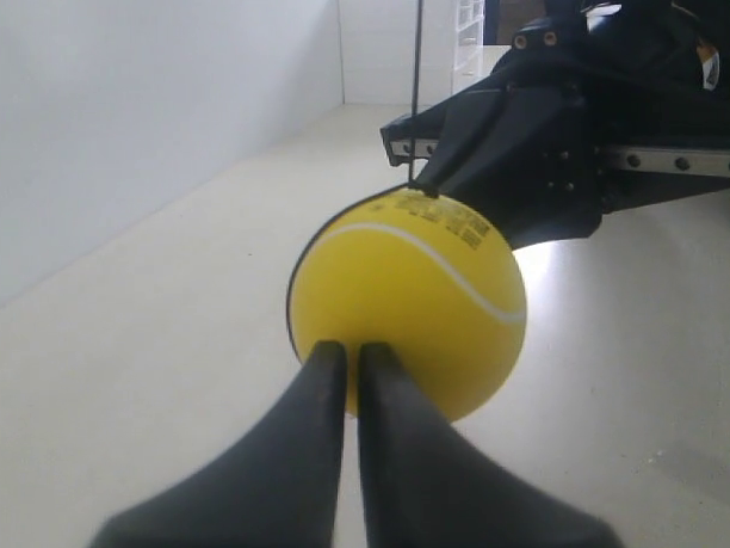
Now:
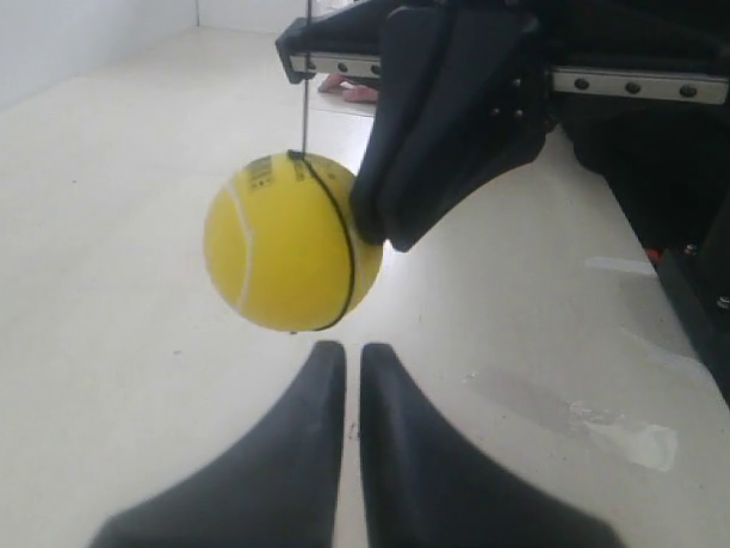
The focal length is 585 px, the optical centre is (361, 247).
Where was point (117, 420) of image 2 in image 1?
hidden
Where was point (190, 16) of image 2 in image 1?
[337, 95]
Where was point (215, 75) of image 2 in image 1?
[362, 148]
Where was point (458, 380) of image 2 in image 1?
[643, 459]
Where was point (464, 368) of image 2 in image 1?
[648, 446]
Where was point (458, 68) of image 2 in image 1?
moved
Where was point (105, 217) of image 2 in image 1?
[276, 286]
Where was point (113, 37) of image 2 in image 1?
[274, 121]
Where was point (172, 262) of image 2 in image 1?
hidden
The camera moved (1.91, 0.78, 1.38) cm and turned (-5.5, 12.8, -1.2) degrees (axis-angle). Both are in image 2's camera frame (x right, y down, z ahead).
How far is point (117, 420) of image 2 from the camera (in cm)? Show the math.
Same point in image 1: hidden, so can't triangulate
Depth ≈ 32.0 cm
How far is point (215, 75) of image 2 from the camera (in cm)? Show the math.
Same point in image 1: (362, 148)
Lens distortion: small
With the camera's turn undone = (362, 148) rotated by (5.5, -12.8, 1.2) degrees = (230, 84)
Parallax in x = 230 - 215 = 15 px
Pixels from centre = 230 - 361 = -131 px
Depth = (focal length · move right - pixels from centre · move ahead) / parallax = (585 · 1.91 - (-131) · 1.38) / 15 = (1117.35 - (-180.78)) / 15 = 1298.13 / 15 = 86.5 cm
